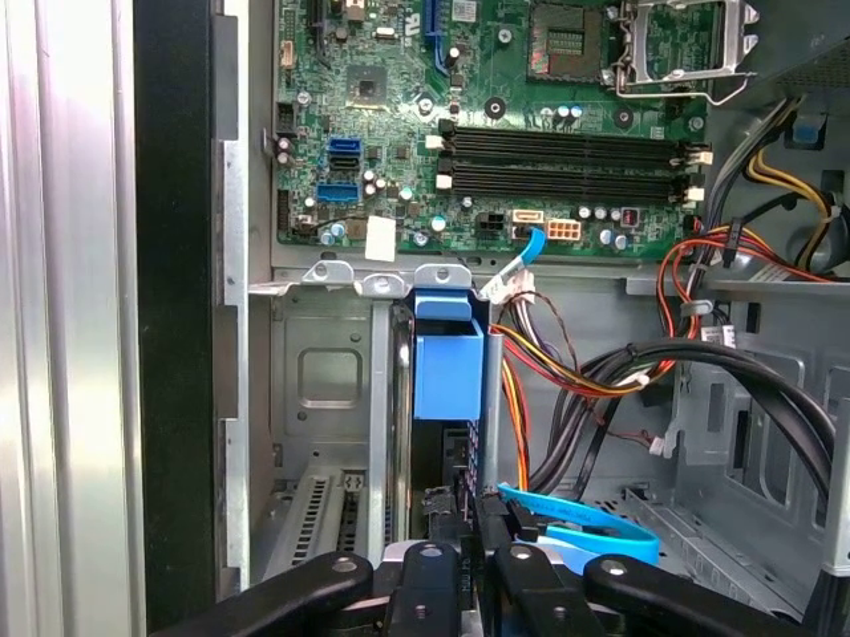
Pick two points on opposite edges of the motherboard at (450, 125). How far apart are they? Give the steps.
Real span ≈ 24.6 cm
Edge pixels: (276, 123), (703, 130)
Apparent span = √((703 − 276)² + (130 − 123)²) = 427 px
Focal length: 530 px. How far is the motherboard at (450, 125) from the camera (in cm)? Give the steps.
Depth = focal length × real span ÷ apparent span = 530 × 24.6 ÷ 427 = 30.5 cm
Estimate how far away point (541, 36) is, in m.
0.30
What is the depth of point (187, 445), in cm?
14.2
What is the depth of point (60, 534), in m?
0.32
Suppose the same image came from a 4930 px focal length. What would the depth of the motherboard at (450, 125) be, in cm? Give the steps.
Depth = focal length × real span ÷ apparent span = 4930 × 24.6 ÷ 427 = 284.0 cm
